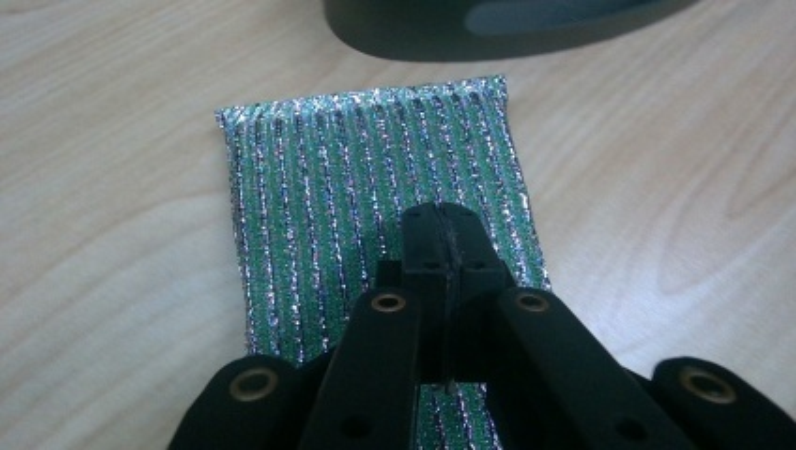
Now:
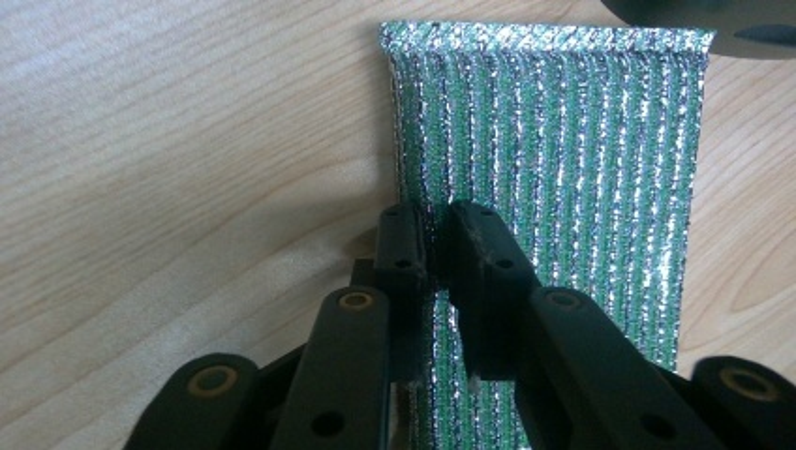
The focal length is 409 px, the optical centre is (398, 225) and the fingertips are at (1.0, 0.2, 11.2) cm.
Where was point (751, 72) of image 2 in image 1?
[546, 63]
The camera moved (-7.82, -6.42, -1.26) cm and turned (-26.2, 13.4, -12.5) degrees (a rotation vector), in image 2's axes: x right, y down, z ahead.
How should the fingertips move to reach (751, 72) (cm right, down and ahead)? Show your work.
Same point in image 1: (546, 63)
Lens distortion: small
Without the rotation = (546, 63) rotated by (26.2, -13.4, 12.5) degrees = (536, -155)
Parallax in y = -155 - 72 = -227 px
Pixels from centre = -155 - 225 = -380 px
Depth = (focal length · move down - pixels from centre · move ahead) / parallax = (409 · (-6.42) - (-380) · (-1.26)) / (-227) = (-2625.78 - 478.8) / (-227) = -3104.58 / (-227) = 13.7 cm
Right of the camera ≈ 12.0 cm
Down from the camera ≈ -5.2 cm
From the fingertips = (right, down, depth) - fingertips = (12.0, -5.2, 13.7) - (1.0, 0.2, 11.2) = (11.0, -5.4, 2.5) cm
Would closing now pinch that exact spot? no
